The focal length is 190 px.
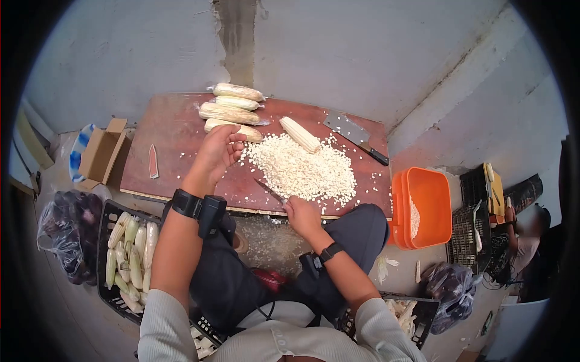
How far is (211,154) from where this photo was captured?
0.270 metres

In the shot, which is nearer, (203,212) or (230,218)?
(203,212)

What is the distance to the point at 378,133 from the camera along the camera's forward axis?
0.675m

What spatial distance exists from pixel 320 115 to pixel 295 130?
5.86 inches

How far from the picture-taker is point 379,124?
695mm

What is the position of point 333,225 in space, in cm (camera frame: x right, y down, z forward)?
(13.1, 13.1, 54.1)

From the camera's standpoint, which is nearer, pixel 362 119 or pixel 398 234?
pixel 398 234

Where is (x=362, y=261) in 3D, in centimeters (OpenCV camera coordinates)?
(19.2, 20.8, 43.1)

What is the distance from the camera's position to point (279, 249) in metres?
0.754

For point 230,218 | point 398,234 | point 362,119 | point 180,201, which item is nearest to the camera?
point 180,201

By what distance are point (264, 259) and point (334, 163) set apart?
0.487 meters

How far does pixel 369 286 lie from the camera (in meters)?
0.335

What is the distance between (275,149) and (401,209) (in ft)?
1.574

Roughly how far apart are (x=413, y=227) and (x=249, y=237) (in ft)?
2.587

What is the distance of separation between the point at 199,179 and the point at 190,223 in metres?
0.070

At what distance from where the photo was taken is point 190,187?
255 millimetres

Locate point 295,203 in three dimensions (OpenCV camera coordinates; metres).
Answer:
(0.015, 0.055, 0.472)

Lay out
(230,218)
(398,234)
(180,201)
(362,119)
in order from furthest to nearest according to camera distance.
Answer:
(362,119) → (398,234) → (230,218) → (180,201)

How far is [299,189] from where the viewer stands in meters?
0.547

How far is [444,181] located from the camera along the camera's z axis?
2.081ft

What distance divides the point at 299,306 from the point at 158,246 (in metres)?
0.342

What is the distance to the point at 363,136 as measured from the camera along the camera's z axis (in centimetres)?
64.8
